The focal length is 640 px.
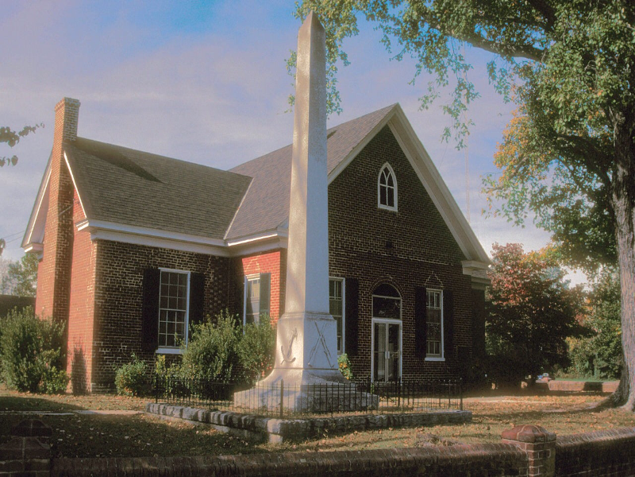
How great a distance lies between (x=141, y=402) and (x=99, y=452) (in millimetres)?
6891

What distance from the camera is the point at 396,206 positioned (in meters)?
19.9

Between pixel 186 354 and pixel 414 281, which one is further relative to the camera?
pixel 414 281

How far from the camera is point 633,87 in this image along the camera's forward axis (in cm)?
1418

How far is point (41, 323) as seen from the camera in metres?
17.9

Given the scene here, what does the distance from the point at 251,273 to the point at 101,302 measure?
4138 millimetres

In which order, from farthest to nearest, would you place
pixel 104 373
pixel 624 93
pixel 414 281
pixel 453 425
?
pixel 414 281, pixel 104 373, pixel 624 93, pixel 453 425

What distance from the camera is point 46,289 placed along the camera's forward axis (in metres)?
19.4

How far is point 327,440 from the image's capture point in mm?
8484

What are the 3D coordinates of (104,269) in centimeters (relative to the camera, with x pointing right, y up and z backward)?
(-553, -79, -1659)

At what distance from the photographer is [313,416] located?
9.30 metres

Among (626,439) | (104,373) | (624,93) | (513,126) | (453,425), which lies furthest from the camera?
(513,126)

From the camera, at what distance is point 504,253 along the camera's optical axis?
32.8 metres

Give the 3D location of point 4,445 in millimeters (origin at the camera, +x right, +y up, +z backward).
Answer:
(-2068, -1366, -4223)

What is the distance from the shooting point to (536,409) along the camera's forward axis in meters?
14.4

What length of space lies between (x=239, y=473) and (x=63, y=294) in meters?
15.1

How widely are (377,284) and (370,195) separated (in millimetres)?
2673

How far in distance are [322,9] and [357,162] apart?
14.9 ft

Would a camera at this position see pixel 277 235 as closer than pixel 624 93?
No

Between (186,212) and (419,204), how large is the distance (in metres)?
7.37

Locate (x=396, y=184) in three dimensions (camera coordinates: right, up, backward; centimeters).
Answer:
(247, 170, -2003)

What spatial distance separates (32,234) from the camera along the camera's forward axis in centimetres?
2150

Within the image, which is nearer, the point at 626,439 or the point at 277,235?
the point at 626,439
